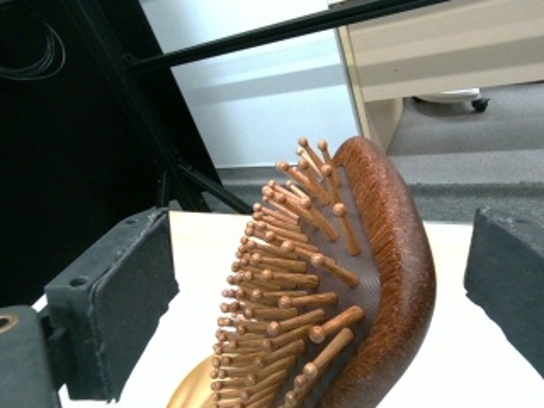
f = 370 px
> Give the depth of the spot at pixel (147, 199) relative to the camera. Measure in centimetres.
Approx. 162.1 cm.
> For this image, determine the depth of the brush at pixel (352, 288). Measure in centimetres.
Approx. 8.3 cm.
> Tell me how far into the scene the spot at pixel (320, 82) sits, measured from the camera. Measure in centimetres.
Approx. 132.8 cm.
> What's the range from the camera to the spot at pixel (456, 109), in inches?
Approx. 67.2 in.
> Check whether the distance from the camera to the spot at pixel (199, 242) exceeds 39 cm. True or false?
True.
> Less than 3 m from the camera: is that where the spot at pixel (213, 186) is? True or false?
True.
